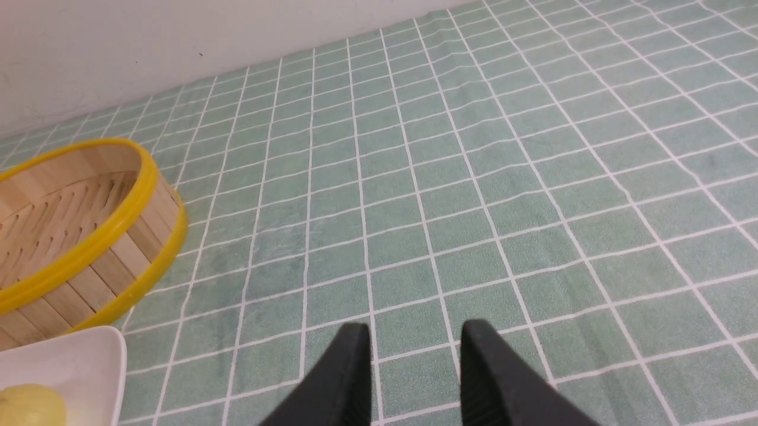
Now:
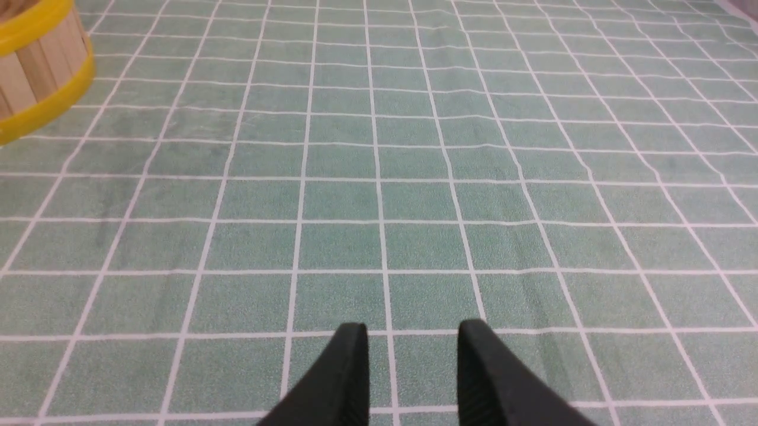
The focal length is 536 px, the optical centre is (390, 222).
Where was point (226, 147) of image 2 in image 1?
[301, 258]
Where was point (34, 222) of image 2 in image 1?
[170, 367]
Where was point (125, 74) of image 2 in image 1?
[211, 214]
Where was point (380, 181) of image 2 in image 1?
[433, 256]
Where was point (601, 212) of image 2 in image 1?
[646, 232]
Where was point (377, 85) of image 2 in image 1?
[416, 161]
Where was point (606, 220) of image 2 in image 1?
[652, 240]
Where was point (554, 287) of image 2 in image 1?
[610, 323]
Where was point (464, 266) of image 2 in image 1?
[522, 321]
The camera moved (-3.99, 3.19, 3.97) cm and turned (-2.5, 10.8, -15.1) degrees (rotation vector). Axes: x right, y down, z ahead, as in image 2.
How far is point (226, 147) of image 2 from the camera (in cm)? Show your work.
Match in image 1: (301, 258)
Lens distortion: small
Corrected for the turn = (301, 258) rotated by (2.5, -10.8, 15.1) degrees = (190, 197)
Parallax in y = 197 - 147 = 50 px
Pixels from centre = 197 - 222 = -25 px
Depth = (focal length * move down - pixels from centre * move ahead) / parallax = (536 * 3.19 - (-25) * 3.97) / 50 = (1709.84 - (-99.25)) / 50 = 1809.09 / 50 = 36.2 cm
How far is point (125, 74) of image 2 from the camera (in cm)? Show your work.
Match in image 1: (211, 214)
Lens distortion: small
Corrected for the turn = (211, 214) rotated by (2.5, -10.8, 15.1) degrees = (102, 124)
Parallax in y = 124 - 74 = 50 px
Pixels from centre = 124 - 222 = -98 px
Depth = (focal length * move down - pixels from centre * move ahead) / parallax = (536 * 3.19 - (-98) * 3.97) / 50 = (1709.84 - (-389.06)) / 50 = 2098.9 / 50 = 42.0 cm
